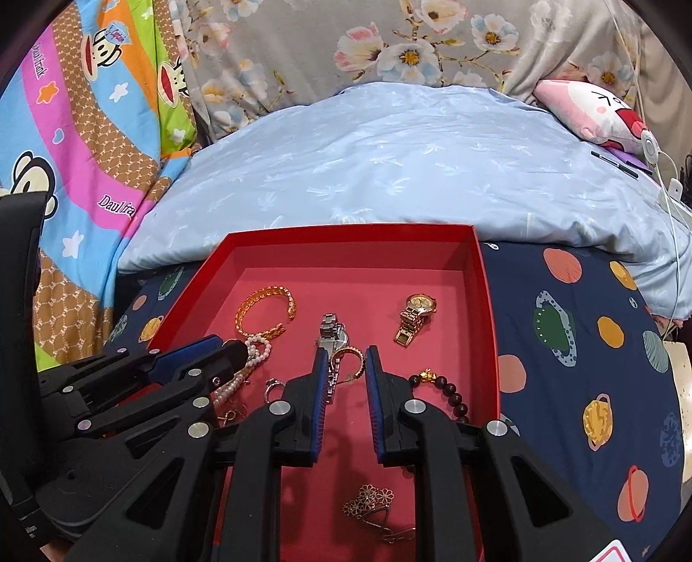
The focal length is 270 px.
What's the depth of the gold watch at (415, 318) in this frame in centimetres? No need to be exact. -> 18 centimetres
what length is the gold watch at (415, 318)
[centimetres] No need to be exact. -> 4 centimetres
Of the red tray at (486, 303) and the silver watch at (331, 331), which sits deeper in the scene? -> the silver watch
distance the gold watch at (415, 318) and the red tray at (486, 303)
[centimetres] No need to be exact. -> 5 centimetres
